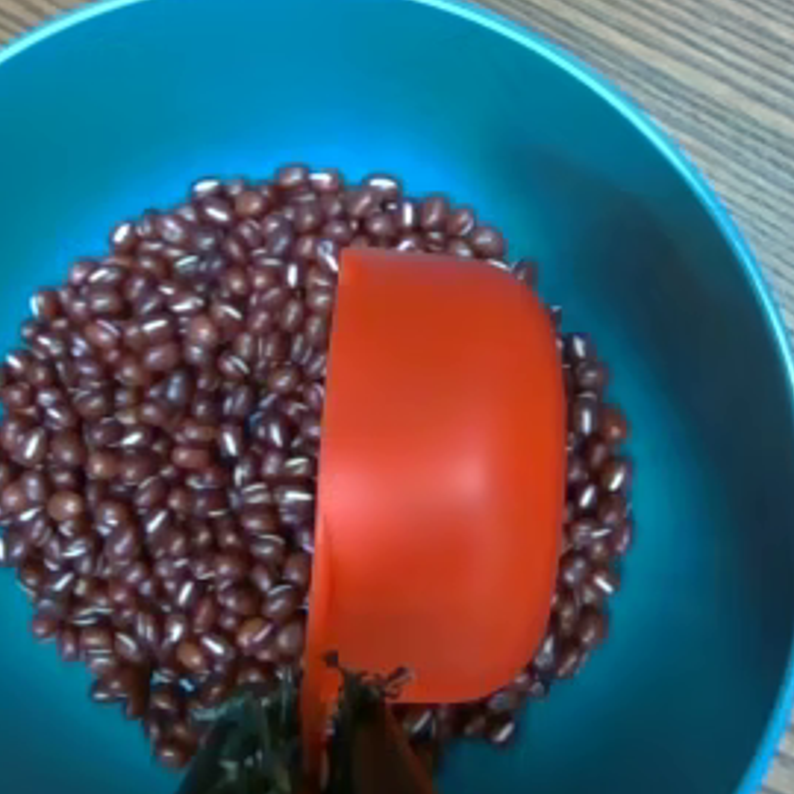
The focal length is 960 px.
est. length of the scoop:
55 mm.
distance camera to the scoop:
110 mm.
